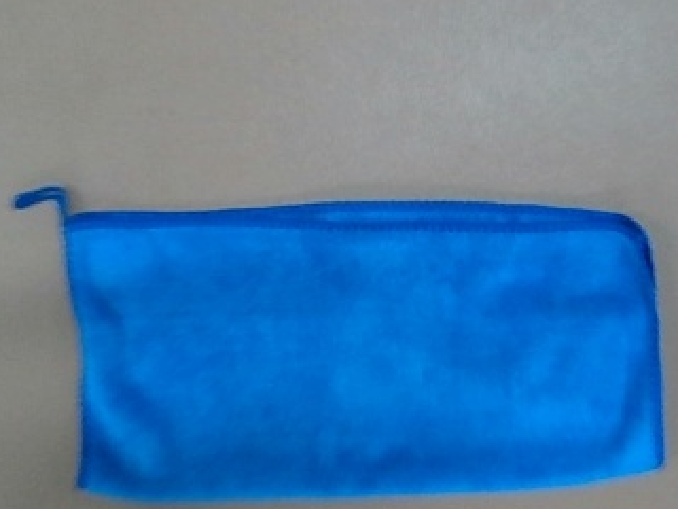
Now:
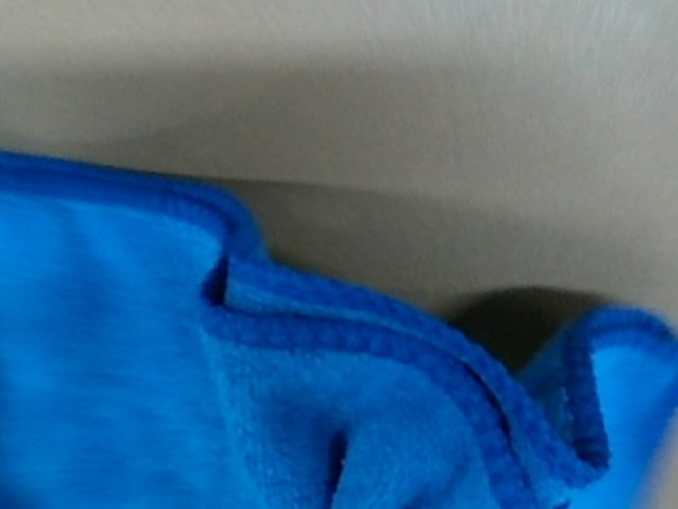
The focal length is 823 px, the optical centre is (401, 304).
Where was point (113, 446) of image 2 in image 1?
[255, 331]
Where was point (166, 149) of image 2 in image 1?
[267, 185]
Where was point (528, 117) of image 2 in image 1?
[433, 146]
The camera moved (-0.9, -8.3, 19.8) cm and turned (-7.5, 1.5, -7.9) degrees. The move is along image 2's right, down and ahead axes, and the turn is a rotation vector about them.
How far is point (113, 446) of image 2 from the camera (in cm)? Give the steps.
In image 1: (255, 331)
Lens distortion: small
Corrected for the turn = (255, 331) rotated by (7.5, -1.5, 7.9) degrees = (237, 201)
Shift in y = 201 − 446 = -245 px
Pixels from centre = 201 − 304 = -103 px
Depth = (focal length × move down − pixels from centre × move ahead) / shift = (823 × (-8.3) − (-103) × 19.8) / (-245) = (-6830.9 − (-2039.4)) / (-245) = -4791.5 / (-245) = 19.6 cm
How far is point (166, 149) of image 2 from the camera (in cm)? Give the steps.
In image 1: (267, 185)
Lens distortion: small
Corrected for the turn = (267, 185) rotated by (7.5, -1.5, 7.9) degrees = (266, 52)
Shift in x = 266 − 166 = 100 px
Pixels from centre = 266 − 401 = -135 px
Depth = (focal length × move right − pixels from centre × move ahead) / shift = (823 × (-0.9) − (-135) × 19.8) / 100 = (-740.7 − (-2673)) / 100 = 1932.3 / 100 = 19.3 cm
